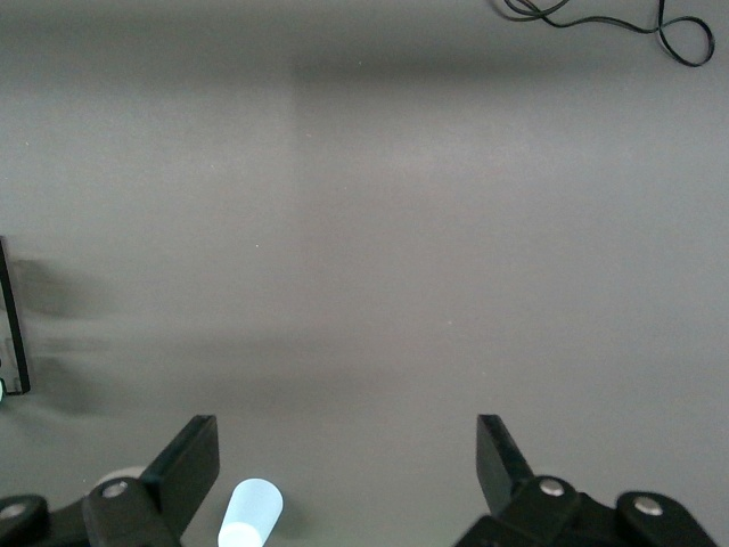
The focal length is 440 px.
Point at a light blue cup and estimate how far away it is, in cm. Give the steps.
Position in the image: (251, 516)
Edge pixels: (226, 508), (275, 524)
Span in pixels = sqrt((275 - 226)**2 + (524 - 508)**2) = 52 px
Physical span ~ 7.0 cm
Depth = focal length * physical span / span in pixels = 440 * 7.0 / 52 = 59.2 cm
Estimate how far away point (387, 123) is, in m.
0.56
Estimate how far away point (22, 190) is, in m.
0.58
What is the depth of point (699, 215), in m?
0.57
